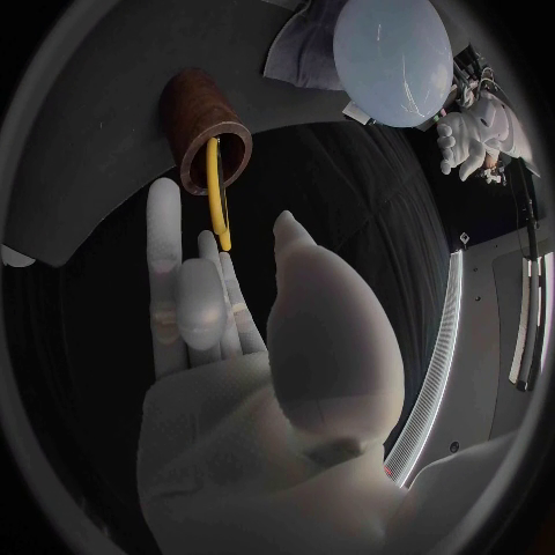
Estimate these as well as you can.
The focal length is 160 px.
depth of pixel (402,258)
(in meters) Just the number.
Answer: 0.886
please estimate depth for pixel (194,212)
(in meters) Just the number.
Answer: 0.503
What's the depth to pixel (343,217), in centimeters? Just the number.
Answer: 73.4
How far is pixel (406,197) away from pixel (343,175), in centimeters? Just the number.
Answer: 82.7
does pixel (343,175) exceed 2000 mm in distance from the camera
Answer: Nope
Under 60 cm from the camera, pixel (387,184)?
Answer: Nope
